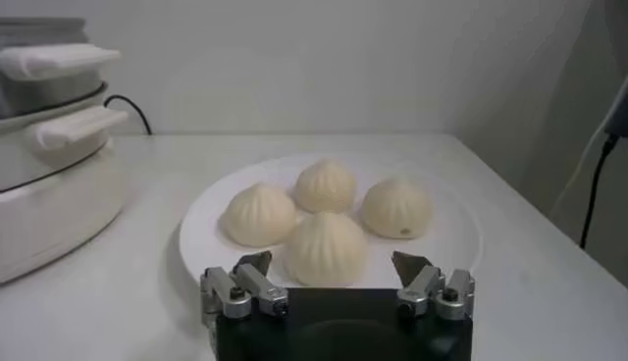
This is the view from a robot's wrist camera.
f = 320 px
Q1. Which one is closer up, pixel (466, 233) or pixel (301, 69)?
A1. Pixel (466, 233), it seems.

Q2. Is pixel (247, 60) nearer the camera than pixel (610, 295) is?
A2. no

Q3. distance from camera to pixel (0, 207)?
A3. Roughly 27.2 centimetres.

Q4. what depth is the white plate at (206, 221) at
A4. 37.2 centimetres.

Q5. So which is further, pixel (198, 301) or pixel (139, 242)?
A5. It would be pixel (139, 242).

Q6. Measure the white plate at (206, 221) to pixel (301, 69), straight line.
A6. It comes to 36.8 centimetres.

